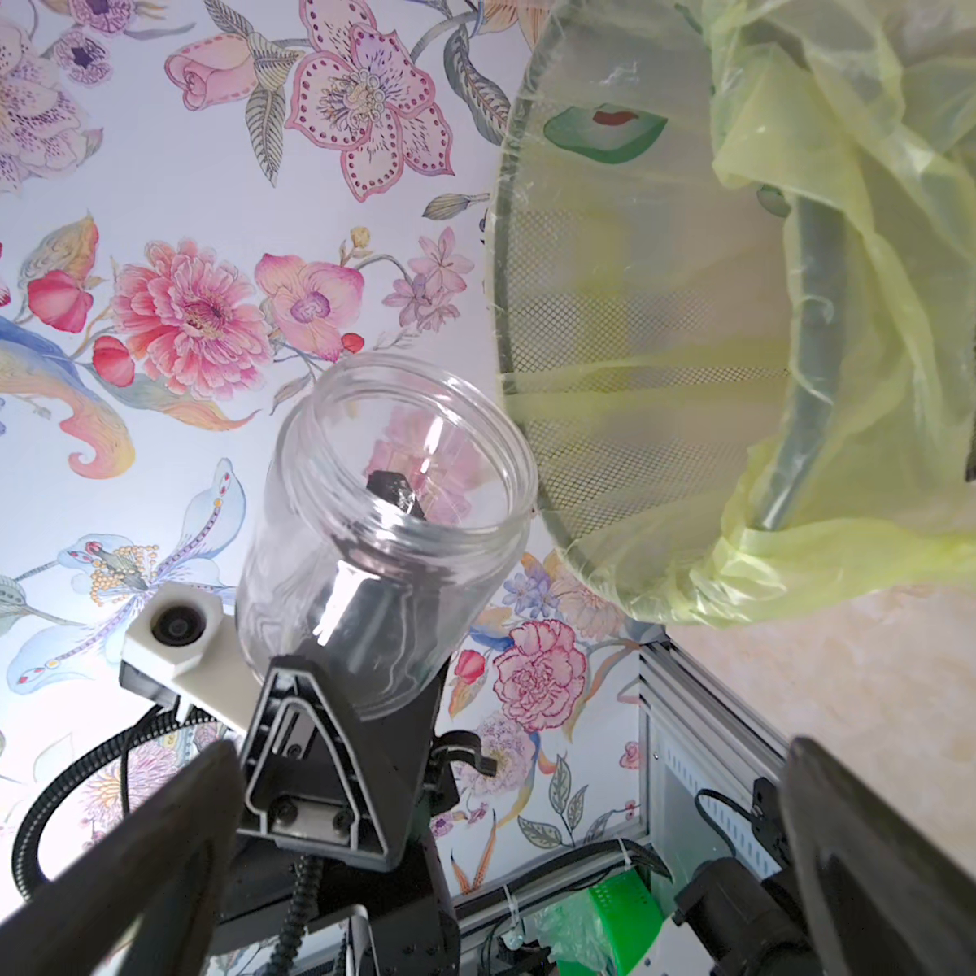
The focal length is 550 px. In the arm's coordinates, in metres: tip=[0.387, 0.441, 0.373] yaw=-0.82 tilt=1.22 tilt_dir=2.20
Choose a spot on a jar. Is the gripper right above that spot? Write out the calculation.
Jar: at (368, 607)
Where the gripper would land: right of the image
Offset right in the image ~ -0.085 m
Offset up in the image ~ -0.016 m
Image right, in the arm's axes = (cos(yaw), sin(yaw)) = (cos(-0.82), sin(-0.82)) = (0.682, -0.731)
Image up, in the arm's axes = (-sin(yaw), cos(yaw)) = (0.731, 0.682)
Move = offset right * image right + offset up * image up = -0.085 * (0.682, -0.731) + (-0.016) * (0.731, 0.682) = (-0.070, 0.051) m
New position = tip + move = (0.387, 0.441) + (-0.070, 0.051) = (0.317, 0.492) m
Length of the move = sqrt((-0.070)**2 + 0.051**2) = 0.087 m
Lined up (within 0.02 m)? 0.087 >= 0.02, so no
